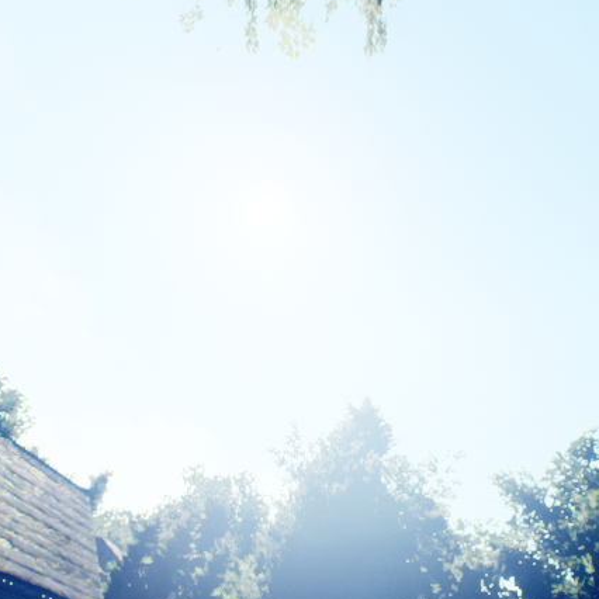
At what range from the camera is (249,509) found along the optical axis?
65808 millimetres

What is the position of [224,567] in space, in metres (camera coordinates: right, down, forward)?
(-7.47, 27.01, 42.93)

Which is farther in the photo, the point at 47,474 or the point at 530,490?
the point at 530,490

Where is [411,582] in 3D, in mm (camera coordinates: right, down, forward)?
(7133, 18089, 26917)

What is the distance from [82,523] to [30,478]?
79.6 inches

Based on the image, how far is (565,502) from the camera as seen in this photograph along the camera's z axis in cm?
4292

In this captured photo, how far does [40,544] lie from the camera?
966 centimetres

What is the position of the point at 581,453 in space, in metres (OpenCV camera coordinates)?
(29.73, 16.41, 45.54)

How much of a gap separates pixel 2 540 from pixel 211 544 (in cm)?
6454

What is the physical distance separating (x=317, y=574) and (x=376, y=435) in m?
11.6

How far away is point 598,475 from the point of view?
1688 inches

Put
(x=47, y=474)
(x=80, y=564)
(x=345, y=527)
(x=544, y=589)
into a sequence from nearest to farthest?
1. (x=80, y=564)
2. (x=47, y=474)
3. (x=345, y=527)
4. (x=544, y=589)

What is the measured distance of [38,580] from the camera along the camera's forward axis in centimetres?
895

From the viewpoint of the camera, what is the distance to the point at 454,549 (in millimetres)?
46368

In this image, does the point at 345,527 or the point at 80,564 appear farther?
the point at 345,527

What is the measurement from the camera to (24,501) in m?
10.1

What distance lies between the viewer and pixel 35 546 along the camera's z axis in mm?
9507

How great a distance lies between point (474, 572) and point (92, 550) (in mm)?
45072

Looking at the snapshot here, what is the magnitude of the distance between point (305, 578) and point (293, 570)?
44.8 inches

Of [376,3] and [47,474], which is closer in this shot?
[47,474]

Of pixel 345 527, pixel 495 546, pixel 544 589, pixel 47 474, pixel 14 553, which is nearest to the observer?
pixel 14 553

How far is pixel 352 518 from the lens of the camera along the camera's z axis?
29.6 metres

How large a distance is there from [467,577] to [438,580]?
372 cm
